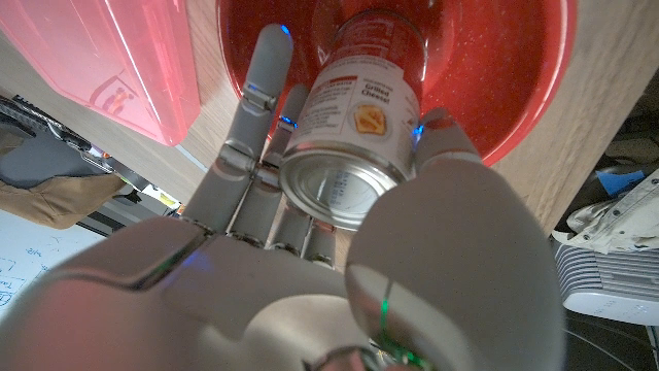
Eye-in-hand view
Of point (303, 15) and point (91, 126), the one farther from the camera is point (91, 126).
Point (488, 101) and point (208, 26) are 20.1 cm apart.
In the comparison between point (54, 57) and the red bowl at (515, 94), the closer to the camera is the red bowl at (515, 94).
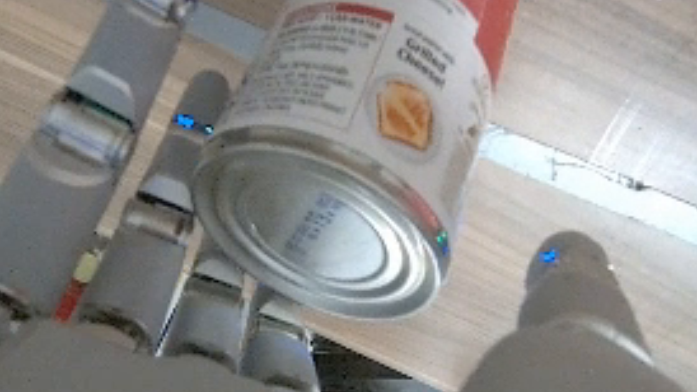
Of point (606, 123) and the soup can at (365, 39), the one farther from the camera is point (606, 123).
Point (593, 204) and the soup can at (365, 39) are 15.4 cm apart.
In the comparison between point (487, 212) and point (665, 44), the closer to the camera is point (665, 44).
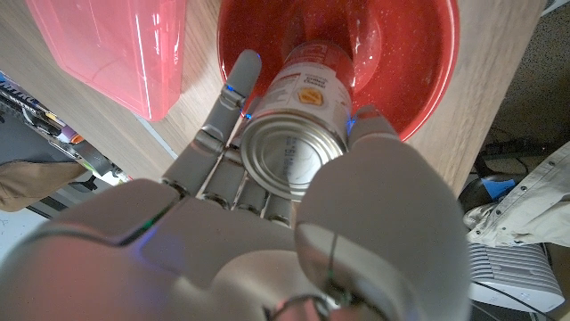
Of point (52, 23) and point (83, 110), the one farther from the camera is point (83, 110).
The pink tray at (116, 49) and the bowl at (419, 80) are 30.9 cm apart.
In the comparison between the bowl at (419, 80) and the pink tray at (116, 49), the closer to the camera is the bowl.
